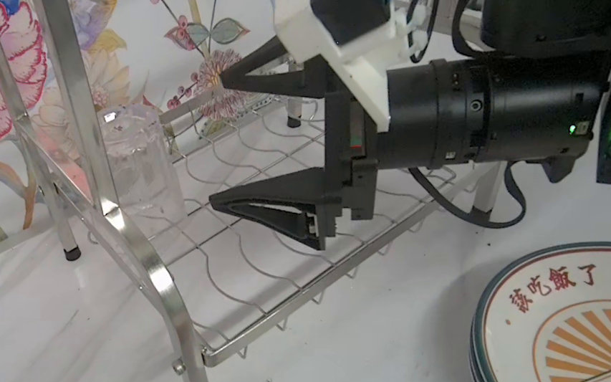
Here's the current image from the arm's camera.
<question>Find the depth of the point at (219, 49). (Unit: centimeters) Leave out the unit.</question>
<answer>62.8</answer>
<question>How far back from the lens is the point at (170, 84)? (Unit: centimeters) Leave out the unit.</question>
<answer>59.0</answer>
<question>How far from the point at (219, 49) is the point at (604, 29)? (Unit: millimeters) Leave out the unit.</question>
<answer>425</answer>
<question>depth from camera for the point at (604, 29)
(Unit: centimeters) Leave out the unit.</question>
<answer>29.3</answer>
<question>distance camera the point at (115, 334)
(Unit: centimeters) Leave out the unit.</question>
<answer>37.8</answer>
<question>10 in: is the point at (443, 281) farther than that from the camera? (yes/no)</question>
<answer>Yes.</answer>
